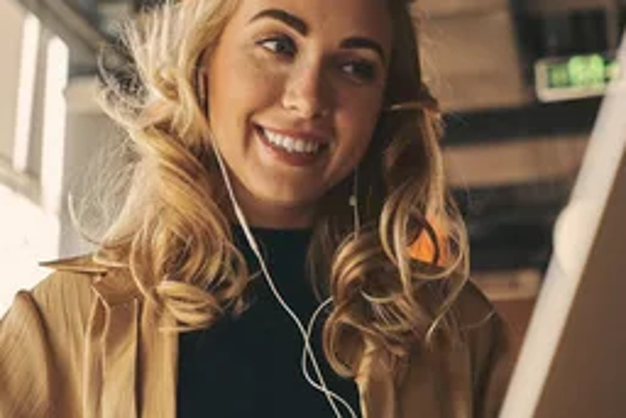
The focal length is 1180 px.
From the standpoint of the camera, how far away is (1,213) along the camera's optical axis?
7.86m

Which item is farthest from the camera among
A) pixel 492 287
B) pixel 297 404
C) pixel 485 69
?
pixel 492 287

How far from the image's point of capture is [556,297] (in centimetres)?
39

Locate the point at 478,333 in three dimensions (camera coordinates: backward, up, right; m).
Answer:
(-1.70, -0.18, 0.24)

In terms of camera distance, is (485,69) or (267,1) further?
(485,69)

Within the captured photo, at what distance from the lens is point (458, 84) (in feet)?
25.9

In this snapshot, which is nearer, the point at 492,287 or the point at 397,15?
the point at 397,15

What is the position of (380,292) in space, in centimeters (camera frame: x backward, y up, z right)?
(-166, -12, 9)

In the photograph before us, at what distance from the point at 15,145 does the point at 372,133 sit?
6.80 m

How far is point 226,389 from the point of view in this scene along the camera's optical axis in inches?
61.0

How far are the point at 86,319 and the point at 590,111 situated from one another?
703cm

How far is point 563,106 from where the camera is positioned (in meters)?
8.55

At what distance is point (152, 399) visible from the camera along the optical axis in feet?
4.87

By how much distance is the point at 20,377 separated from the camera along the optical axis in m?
1.51

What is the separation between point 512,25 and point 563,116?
5.46ft

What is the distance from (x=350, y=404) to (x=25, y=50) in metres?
7.10

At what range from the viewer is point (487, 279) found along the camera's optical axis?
1102cm

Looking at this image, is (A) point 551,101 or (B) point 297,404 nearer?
(B) point 297,404

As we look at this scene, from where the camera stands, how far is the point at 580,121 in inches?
335

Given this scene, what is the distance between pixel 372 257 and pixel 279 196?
16 centimetres

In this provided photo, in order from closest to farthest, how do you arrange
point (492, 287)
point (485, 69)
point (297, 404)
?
point (297, 404), point (485, 69), point (492, 287)

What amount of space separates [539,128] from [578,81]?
2007 mm

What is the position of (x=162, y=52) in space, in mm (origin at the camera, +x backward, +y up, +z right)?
(-1845, 240, -231)
